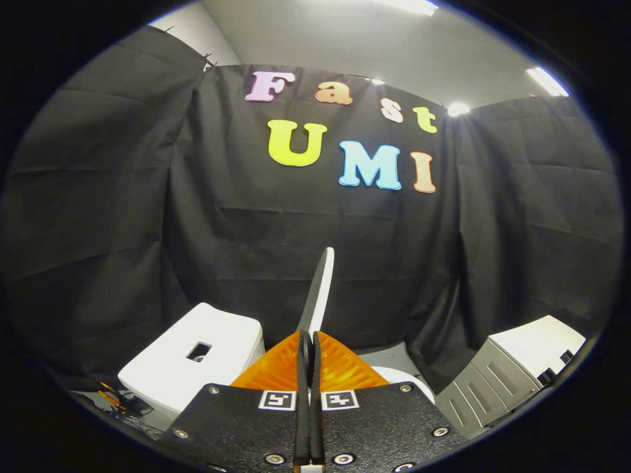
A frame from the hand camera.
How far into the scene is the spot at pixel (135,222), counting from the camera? about 66.7 cm
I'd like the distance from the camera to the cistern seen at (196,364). about 27.0 cm
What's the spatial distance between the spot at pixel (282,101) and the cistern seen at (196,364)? about 144.2 cm
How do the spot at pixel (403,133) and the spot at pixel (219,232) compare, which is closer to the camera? the spot at pixel (219,232)
